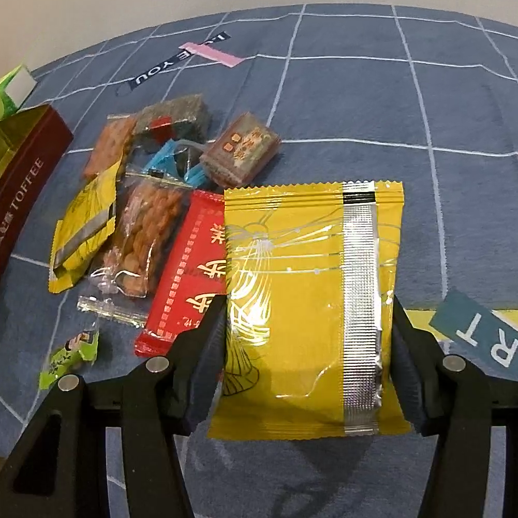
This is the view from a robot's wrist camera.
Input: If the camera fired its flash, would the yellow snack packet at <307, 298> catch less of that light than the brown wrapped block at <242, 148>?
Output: no
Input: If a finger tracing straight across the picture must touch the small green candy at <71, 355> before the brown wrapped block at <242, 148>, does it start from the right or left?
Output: left
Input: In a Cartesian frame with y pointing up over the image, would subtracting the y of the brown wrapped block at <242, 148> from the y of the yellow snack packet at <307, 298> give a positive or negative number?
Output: negative
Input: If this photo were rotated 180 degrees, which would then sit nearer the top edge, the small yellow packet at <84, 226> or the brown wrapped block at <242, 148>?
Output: the small yellow packet
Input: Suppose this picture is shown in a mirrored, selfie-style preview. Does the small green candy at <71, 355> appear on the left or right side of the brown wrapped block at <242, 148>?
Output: right
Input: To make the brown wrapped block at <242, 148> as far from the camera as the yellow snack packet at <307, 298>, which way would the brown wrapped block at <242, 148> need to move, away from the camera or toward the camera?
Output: toward the camera
